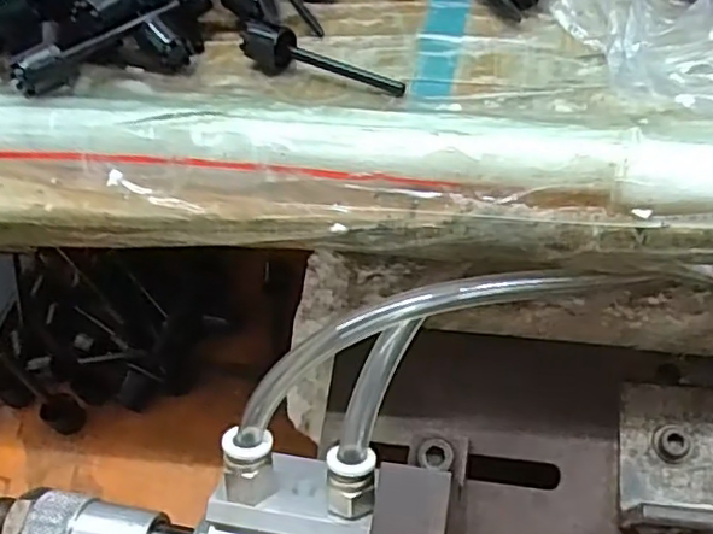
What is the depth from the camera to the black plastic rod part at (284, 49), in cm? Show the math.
Edges: (240, 48), (405, 84)
Actual span across the line of sight: about 5.9 cm
Span in the image = sqrt((405 - 240)^2 + (84 - 48)^2) = 169 px
Focal length: about 720 px
Depth = focal length * actual span / span in the image = 720 * 5.9 / 169 = 25.1 cm
